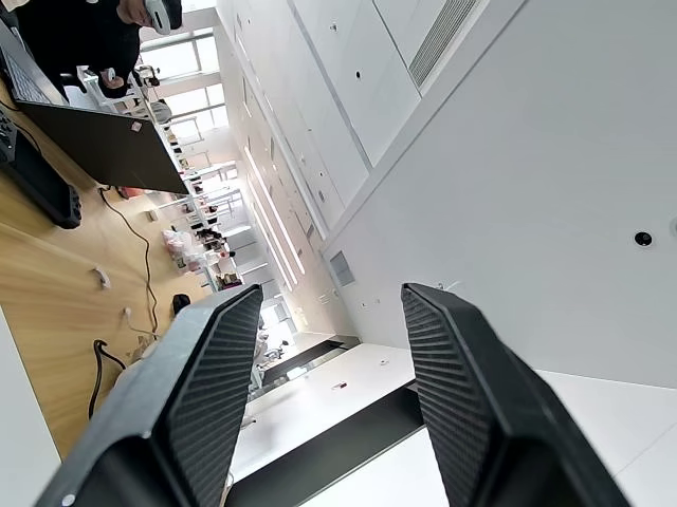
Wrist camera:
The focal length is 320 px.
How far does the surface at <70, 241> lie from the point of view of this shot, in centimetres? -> 57.5 centimetres.
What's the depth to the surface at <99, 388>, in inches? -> 18.6 inches.
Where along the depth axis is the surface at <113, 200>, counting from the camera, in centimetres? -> 93.6 centimetres.
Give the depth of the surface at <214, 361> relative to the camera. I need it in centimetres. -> 7.0 centimetres.
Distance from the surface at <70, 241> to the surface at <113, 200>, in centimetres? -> 42.9 centimetres.
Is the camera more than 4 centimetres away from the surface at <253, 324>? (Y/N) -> Y.
